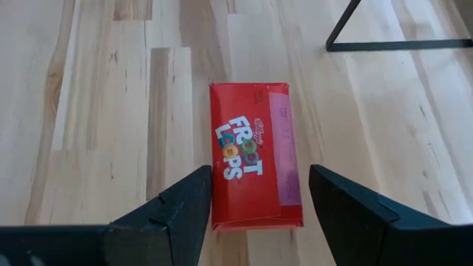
gripper tip distance to the printed cardboard red box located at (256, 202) (centimeters) = 1.4
